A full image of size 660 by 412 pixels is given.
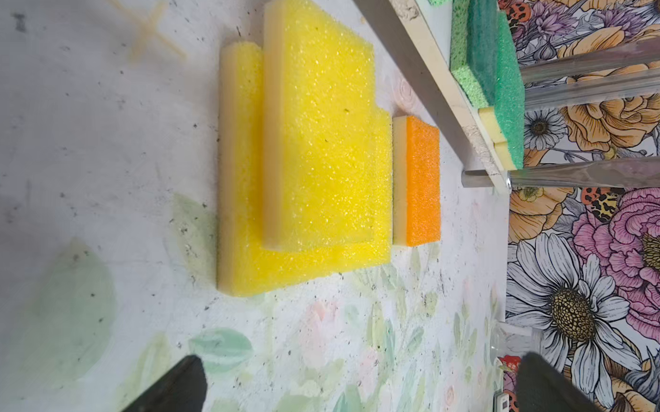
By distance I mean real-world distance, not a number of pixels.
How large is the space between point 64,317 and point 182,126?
8.1 cm

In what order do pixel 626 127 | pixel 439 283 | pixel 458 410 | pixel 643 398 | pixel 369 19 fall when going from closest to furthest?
pixel 369 19 → pixel 439 283 → pixel 458 410 → pixel 643 398 → pixel 626 127

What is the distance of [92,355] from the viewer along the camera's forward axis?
0.432 feet

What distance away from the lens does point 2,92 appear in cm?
11.2

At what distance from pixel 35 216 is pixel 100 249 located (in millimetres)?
22

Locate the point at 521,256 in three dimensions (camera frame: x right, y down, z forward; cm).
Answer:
(48.3, 11.8, 76.3)

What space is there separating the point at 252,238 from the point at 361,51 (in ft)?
0.385

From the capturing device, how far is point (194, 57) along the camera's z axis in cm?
15.8

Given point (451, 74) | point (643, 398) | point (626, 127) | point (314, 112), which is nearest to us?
point (314, 112)

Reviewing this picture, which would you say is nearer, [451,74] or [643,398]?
[451,74]

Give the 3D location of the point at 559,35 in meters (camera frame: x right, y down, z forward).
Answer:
(0.500, -0.347, 0.632)

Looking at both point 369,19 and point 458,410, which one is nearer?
point 369,19

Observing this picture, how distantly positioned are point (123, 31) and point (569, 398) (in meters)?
0.188

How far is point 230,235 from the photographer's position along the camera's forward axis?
0.160 meters

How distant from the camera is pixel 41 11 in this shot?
0.388ft

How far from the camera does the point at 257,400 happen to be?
0.618ft

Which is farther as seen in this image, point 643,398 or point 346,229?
point 643,398

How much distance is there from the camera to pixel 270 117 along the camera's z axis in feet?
0.506

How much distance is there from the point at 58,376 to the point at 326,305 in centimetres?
14.2

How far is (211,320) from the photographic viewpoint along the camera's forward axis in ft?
0.547

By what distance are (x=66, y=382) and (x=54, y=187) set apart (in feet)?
0.212

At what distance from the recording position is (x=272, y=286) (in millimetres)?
168

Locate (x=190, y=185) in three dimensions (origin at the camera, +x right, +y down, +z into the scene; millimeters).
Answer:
(-64, -10, 157)
